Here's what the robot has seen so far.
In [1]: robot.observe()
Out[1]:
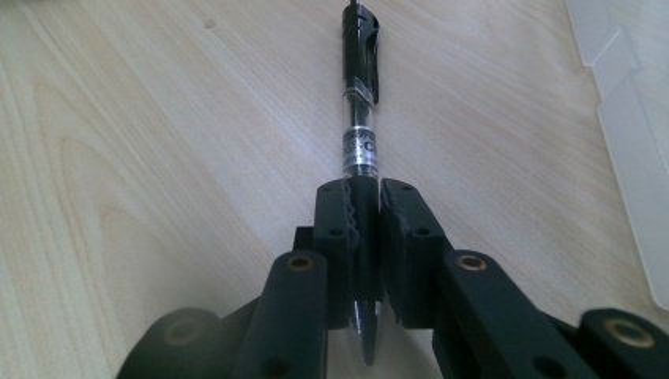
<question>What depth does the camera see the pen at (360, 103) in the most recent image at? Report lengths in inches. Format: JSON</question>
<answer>{"value_in": 4.9}</answer>
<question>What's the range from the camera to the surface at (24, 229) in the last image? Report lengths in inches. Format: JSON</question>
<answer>{"value_in": 4.9}</answer>
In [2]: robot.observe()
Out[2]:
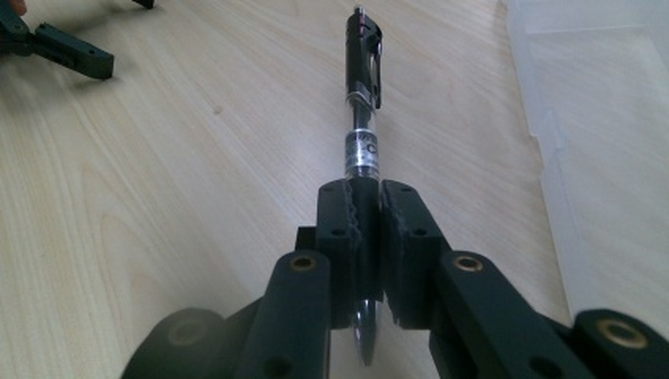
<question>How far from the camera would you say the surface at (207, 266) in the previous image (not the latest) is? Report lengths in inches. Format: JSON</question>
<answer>{"value_in": 4.5}</answer>
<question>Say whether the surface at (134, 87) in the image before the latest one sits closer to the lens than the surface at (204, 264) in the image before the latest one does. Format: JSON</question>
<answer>{"value": false}</answer>
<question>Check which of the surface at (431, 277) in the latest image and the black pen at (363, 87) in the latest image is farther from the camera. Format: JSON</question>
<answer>{"value": "black pen at (363, 87) in the latest image"}</answer>
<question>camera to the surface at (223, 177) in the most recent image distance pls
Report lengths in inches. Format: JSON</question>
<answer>{"value_in": 7.0}</answer>
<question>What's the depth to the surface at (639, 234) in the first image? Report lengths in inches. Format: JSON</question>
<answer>{"value_in": 4.2}</answer>
